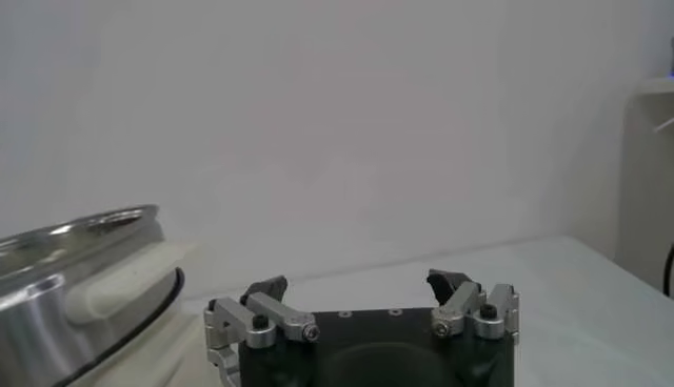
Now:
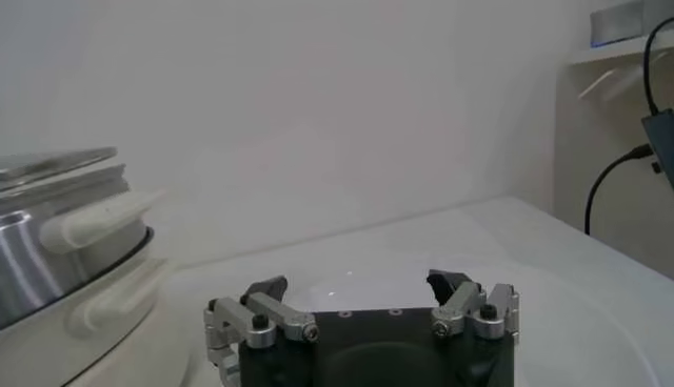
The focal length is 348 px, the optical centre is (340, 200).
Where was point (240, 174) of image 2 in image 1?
[277, 203]
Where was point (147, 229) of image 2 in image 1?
[178, 273]
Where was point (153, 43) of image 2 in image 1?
[196, 74]
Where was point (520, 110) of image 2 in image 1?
[581, 144]
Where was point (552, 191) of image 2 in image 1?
[615, 233]
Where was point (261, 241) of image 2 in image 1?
[295, 272]
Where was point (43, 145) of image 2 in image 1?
[91, 171]
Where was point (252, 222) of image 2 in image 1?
[286, 252]
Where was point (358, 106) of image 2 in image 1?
[401, 138]
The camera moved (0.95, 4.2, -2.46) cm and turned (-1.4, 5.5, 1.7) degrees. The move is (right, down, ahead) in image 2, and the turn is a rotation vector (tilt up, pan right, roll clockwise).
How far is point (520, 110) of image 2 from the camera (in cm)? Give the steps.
Same point in image 1: (581, 144)
Lens distortion: small
With the camera's turn undone = (581, 144) rotated by (1.4, -5.5, -1.7) degrees = (534, 132)
Parallax in y = 132 - 110 = 22 px
Pixels from centre = 132 - 200 = -68 px
Depth = (focal length * move down - pixels from centre * move ahead) / parallax = (348 * 4.2 - (-68) * (-2.46)) / 22 = (1461.6 - 167.28) / 22 = 1294.32 / 22 = 58.8 cm
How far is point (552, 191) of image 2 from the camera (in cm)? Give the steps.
Same point in image 1: (615, 233)
Lens distortion: small
With the camera's turn undone = (615, 233) rotated by (1.4, -5.5, -1.7) degrees = (565, 215)
Parallax in y = 215 - 191 = 24 px
Pixels from centre = 215 - 200 = 15 px
Depth = (focal length * move down - pixels from centre * move ahead) / parallax = (348 * 4.2 - 15 * (-2.46)) / 24 = (1461.6 - (-36.9)) / 24 = 1498.5 / 24 = 62.4 cm
